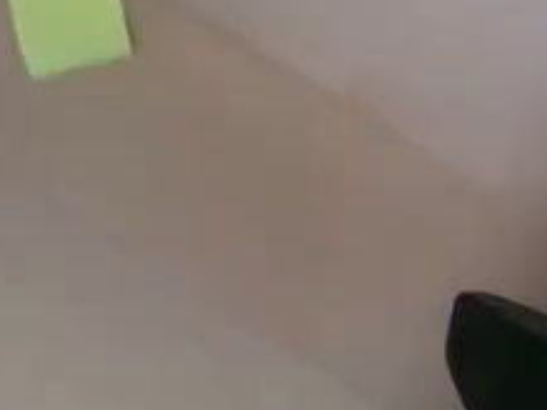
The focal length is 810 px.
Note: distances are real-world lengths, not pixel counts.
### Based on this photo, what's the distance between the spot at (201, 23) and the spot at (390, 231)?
0.057m.

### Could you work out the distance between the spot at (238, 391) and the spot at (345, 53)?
0.073m.

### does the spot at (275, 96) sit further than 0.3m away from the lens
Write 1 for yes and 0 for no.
0

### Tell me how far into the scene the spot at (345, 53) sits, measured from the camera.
0.163m.

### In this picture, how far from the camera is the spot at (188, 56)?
0.159m.

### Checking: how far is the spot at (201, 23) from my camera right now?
0.158m.

